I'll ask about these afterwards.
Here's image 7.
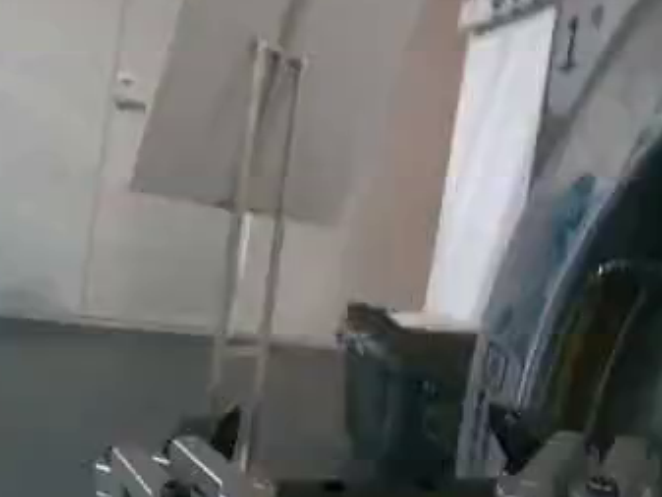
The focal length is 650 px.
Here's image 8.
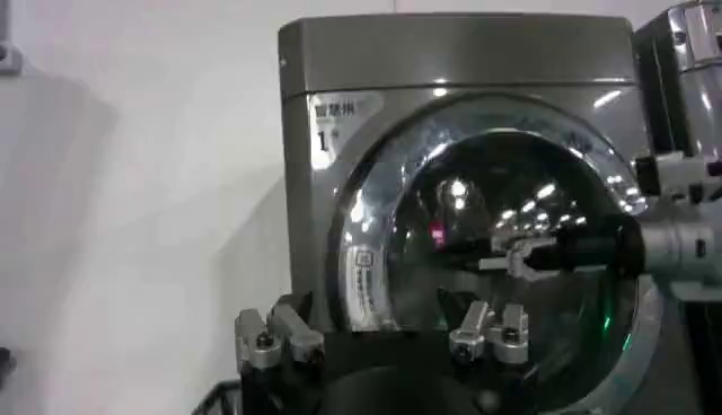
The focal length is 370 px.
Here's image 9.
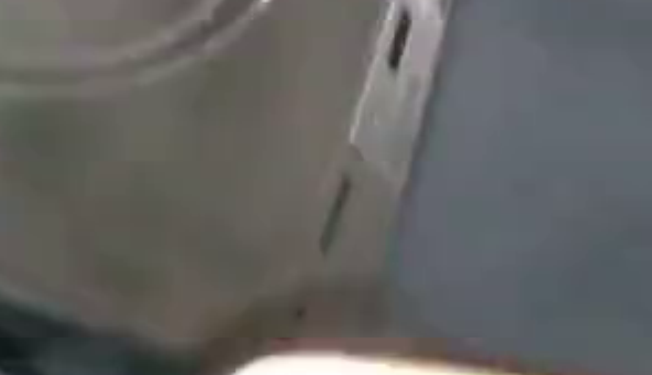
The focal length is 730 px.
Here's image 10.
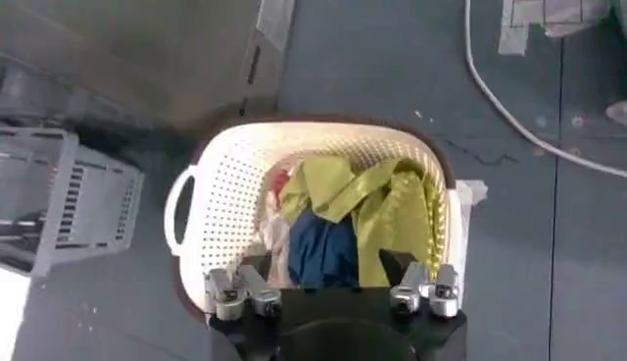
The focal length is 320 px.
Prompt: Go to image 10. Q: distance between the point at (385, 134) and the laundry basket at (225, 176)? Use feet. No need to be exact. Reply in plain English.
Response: The segment joining the point at (385, 134) and the laundry basket at (225, 176) has a length of 1 foot.

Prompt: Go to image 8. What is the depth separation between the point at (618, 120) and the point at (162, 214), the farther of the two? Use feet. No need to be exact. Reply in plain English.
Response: Taking the point at (618, 120) as the reference, the point at (162, 214) is farther away by 2 feet.

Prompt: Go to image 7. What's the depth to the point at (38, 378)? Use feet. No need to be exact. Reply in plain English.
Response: The point at (38, 378) has a depth from the camera of 7 feet.

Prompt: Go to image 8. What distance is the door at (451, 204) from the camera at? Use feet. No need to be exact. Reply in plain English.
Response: The z-distance from the camera to the door at (451, 204) is 2 feet.

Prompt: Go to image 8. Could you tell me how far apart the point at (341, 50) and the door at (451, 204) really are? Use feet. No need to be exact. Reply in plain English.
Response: The door at (451, 204) lies at a distance from the point at (341, 50) of about 1 foot.

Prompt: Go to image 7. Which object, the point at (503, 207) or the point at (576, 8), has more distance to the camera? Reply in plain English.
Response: Of the point at (503, 207) and the point at (576, 8), the more remote from the camera is the point at (503, 207).

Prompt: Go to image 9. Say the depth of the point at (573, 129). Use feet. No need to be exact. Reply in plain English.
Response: In camera coordinates, the point at (573, 129) has a depth of 2 feet.

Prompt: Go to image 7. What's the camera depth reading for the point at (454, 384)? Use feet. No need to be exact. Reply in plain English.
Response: The point at (454, 384) has a depth from the camera of 4 feet.

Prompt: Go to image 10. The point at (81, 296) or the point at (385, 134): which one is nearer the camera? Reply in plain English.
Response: Measured from the camera, the closer of the point at (81, 296) and the point at (385, 134) is the point at (385, 134).

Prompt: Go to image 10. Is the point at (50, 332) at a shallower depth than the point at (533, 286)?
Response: no

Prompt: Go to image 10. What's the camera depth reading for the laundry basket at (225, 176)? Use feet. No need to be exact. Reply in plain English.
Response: The laundry basket at (225, 176) has a depth from the camera of 2 feet.

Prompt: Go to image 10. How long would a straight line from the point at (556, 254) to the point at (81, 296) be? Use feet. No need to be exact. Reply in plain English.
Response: distance from the point at (556, 254) to the point at (81, 296) is roughly 3 feet

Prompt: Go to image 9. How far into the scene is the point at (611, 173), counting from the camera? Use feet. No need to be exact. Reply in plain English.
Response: The point at (611, 173) appears at a camera distance of 2 feet.

